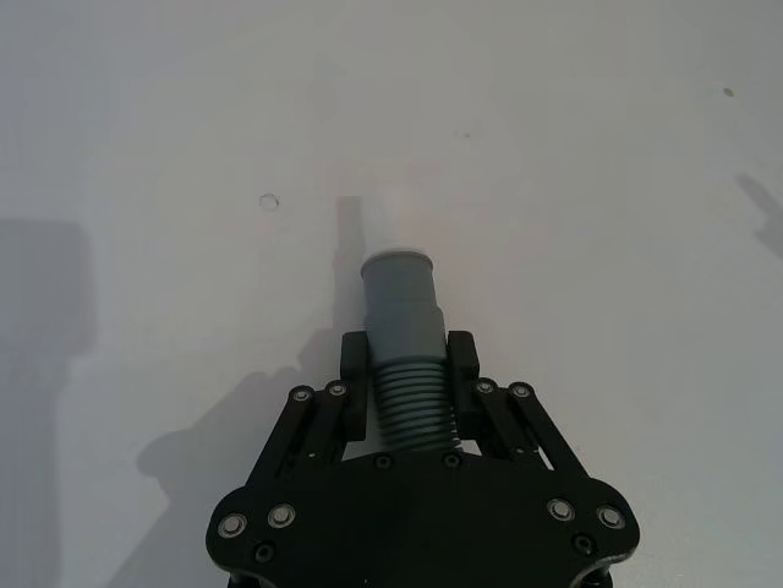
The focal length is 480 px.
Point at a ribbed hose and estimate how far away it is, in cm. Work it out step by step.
Position in the image: (411, 397)
Endpoints: (378, 412), (449, 402)
Size in pixels = sqrt((449 - 378)**2 + (412 - 402)**2) = 72 px
Real size ~ 2.3 cm
Depth = focal length * real size / size in pixels = 480 * 2.3 / 72 = 15.3 cm
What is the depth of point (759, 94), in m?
0.27
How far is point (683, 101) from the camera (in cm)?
26.0
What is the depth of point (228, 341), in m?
0.17
